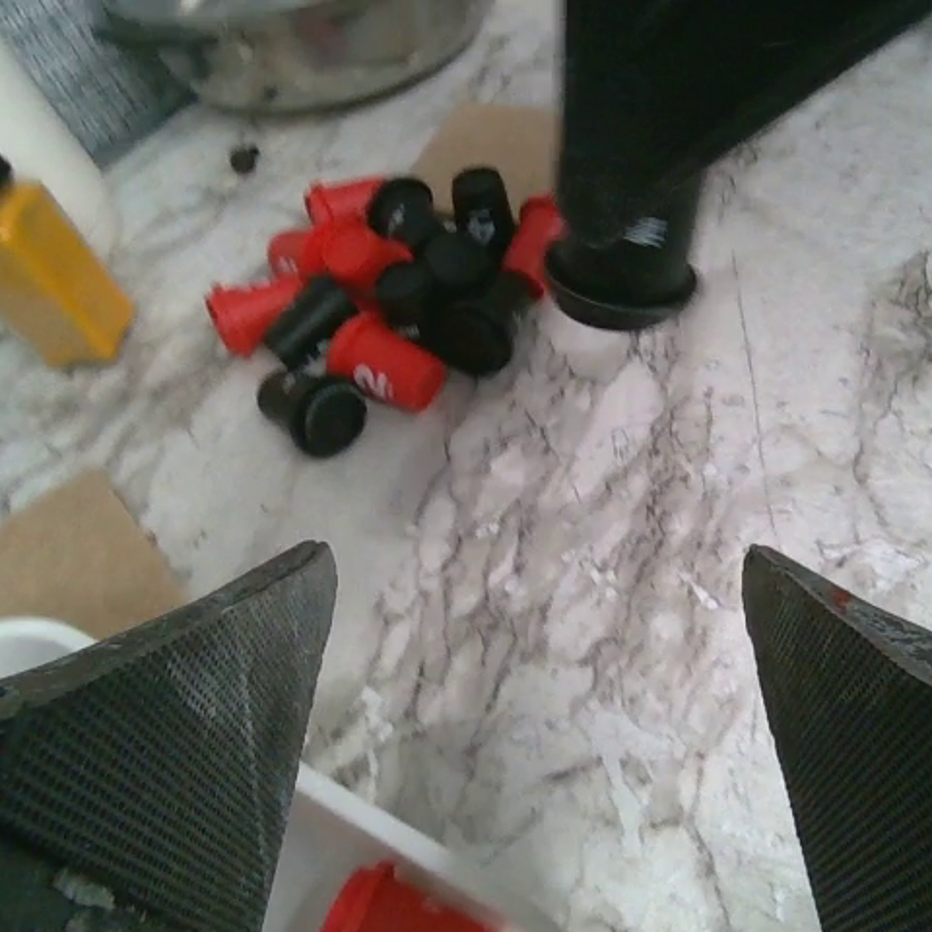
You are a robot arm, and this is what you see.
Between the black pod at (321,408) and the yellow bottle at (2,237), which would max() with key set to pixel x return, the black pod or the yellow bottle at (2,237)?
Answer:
the black pod
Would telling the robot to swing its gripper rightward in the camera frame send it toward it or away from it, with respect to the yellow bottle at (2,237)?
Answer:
away from it
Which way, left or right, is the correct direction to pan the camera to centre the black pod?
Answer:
left
